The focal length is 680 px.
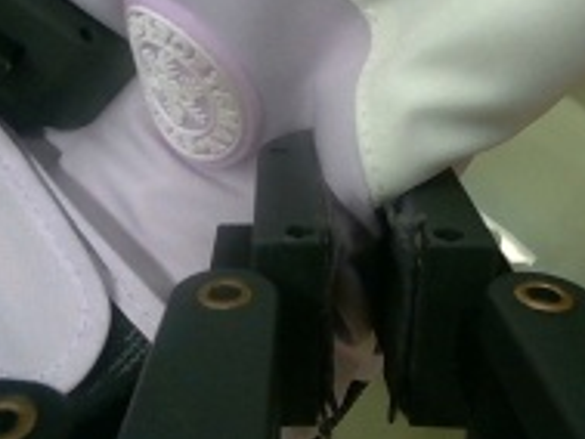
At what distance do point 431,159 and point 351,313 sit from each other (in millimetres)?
24

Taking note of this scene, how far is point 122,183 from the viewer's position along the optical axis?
0.106 metres

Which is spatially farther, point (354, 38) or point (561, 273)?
point (561, 273)

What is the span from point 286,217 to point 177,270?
25 millimetres

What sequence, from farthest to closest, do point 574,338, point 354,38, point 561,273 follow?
1. point 561,273
2. point 354,38
3. point 574,338

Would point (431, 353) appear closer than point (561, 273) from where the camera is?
Yes

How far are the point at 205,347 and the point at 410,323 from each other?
0.097 feet

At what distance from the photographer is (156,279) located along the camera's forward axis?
0.095 meters

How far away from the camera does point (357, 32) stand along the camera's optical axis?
0.088 meters

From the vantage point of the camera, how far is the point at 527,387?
0.211ft

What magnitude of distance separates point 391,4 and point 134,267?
50 millimetres

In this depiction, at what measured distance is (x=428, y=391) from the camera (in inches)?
3.33

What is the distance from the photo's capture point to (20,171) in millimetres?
101

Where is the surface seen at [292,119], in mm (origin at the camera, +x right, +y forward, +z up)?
(0, 97, 15)

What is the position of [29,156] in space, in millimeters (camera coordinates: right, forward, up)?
(-41, 104, 10)

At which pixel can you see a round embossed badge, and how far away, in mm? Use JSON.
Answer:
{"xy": [187, 85], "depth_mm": 95}

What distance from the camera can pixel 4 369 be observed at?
0.289ft

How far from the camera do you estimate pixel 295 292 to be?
0.078 meters
